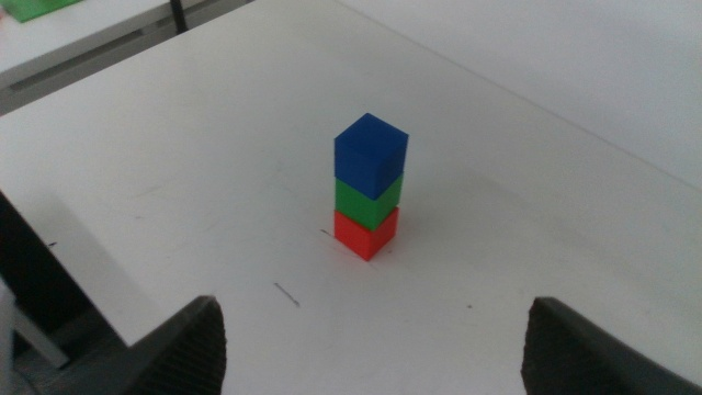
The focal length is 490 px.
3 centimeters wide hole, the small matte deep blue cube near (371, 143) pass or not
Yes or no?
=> No
